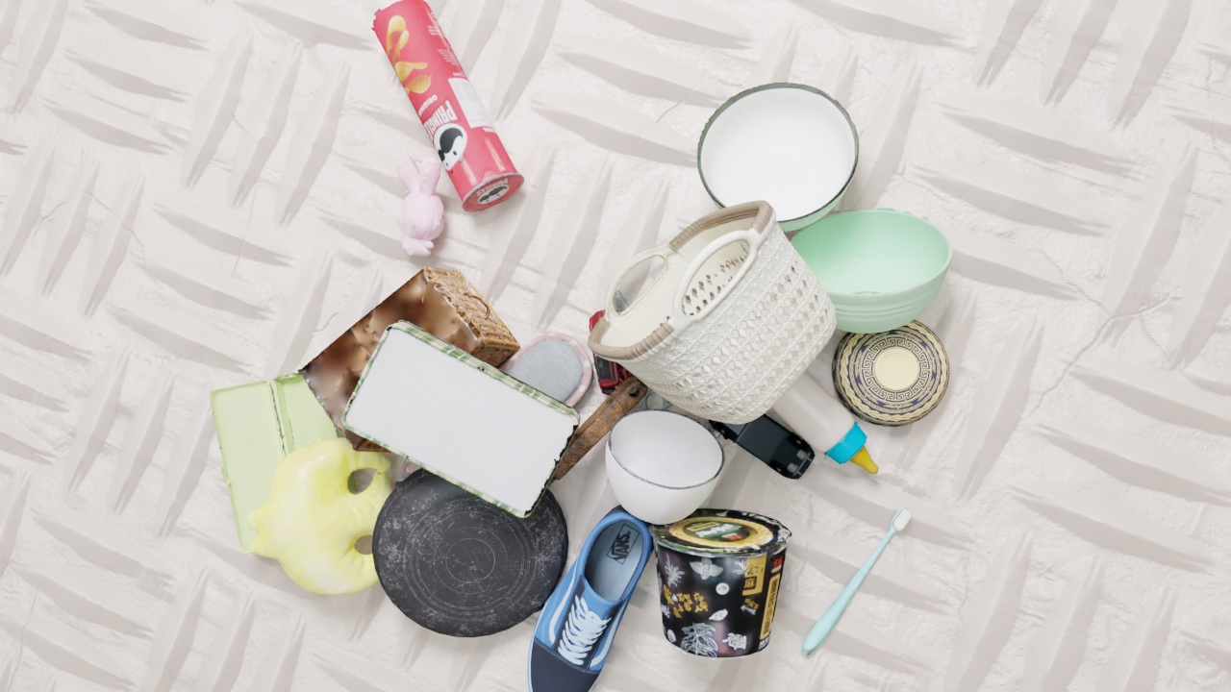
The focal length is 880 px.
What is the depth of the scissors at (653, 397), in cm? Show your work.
Opposite edges: (615, 292), (705, 426)
Real size across the line of sight ≈ 16.9 cm
Size in the image = √((705 − 615)² + (426 − 292)²) = 161 px
Distance from the camera = focal length × real size ÷ size in the image = 880 × 16.9 ÷ 161 = 92.4 cm
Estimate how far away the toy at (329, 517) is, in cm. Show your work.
Opposite edges: (326, 439), (326, 595)
Real size across the line of sight ≈ 16.6 cm
Size in the image = 595 − 439 = 156 px
Distance from the camera = focal length × real size ÷ size in the image = 880 × 16.6 ÷ 156 = 93.6 cm
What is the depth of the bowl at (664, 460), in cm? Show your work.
Opposite edges: (605, 465), (724, 465)
Real size across the line of sight ≈ 11.6 cm
Size in the image = 724 − 605 = 119 px
Distance from the camera = focal length × real size ÷ size in the image = 880 × 11.6 ÷ 119 = 85.8 cm
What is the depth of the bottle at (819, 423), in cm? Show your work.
Opposite edges: (787, 391), (877, 472)
Real size across the line of sight ≈ 12.1 cm
Size in the image = √((877 − 787)² + (472 − 391)²) = 121 px
Distance from the camera = focal length × real size ÷ size in the image = 880 × 12.1 ÷ 121 = 88.0 cm
